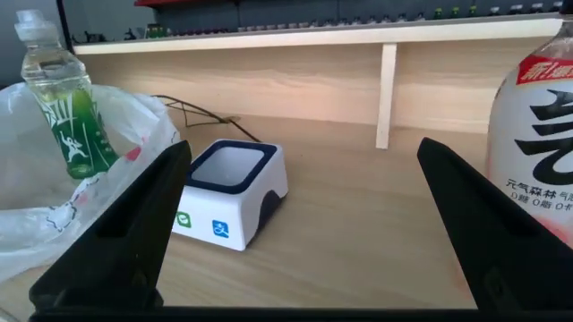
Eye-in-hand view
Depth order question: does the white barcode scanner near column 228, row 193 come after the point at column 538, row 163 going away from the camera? yes
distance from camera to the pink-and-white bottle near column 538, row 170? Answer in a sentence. The range from the camera to the pink-and-white bottle near column 538, row 170 is 15.9 cm.
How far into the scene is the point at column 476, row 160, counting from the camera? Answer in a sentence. Seen from the camera, the point at column 476, row 160 lies at a depth of 41.0 cm.
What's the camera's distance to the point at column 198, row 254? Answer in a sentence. The point at column 198, row 254 sits 29.2 cm from the camera.
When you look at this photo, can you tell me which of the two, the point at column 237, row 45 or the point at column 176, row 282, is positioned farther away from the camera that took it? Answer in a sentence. Between the point at column 237, row 45 and the point at column 176, row 282, the greater distance from the camera belongs to the point at column 237, row 45.
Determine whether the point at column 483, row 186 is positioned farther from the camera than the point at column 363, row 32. no
